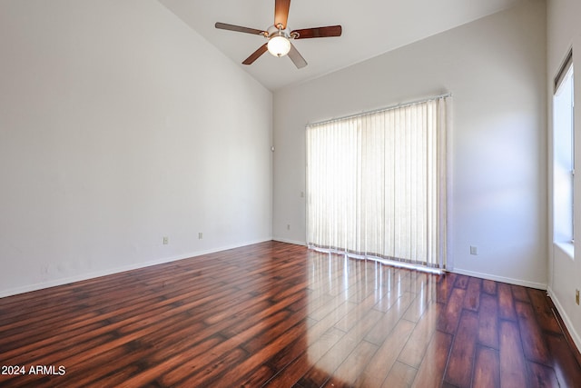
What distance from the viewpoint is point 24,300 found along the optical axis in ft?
8.77

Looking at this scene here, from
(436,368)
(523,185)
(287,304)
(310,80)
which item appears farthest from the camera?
(310,80)

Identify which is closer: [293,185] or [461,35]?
[461,35]

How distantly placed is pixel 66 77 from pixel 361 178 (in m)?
4.30

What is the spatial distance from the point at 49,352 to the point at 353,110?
15.3ft

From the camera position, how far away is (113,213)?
11.6ft

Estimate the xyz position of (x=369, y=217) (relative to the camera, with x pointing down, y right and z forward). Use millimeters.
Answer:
(389, 1309, 4199)

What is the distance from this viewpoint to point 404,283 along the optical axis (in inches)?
124

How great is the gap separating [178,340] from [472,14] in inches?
188

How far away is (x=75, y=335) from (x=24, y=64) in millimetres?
3016

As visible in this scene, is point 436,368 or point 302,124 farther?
point 302,124

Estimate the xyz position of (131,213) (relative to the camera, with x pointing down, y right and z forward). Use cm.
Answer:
(28, -233, 372)

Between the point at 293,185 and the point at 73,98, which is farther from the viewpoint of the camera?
the point at 293,185

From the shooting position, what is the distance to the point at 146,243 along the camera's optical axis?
12.7 feet

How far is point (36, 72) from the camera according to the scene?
294cm

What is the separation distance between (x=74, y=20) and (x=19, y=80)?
1036mm

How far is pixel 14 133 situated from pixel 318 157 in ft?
13.7

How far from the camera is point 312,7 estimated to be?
3.48 m

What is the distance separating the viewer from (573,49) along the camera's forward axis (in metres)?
2.05

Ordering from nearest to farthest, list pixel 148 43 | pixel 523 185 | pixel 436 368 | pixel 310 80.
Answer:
pixel 436 368 → pixel 523 185 → pixel 148 43 → pixel 310 80

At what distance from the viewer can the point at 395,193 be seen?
3891 mm

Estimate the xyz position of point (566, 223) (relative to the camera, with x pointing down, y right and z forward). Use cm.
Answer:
(30, 280, 259)

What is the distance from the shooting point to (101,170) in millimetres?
3438
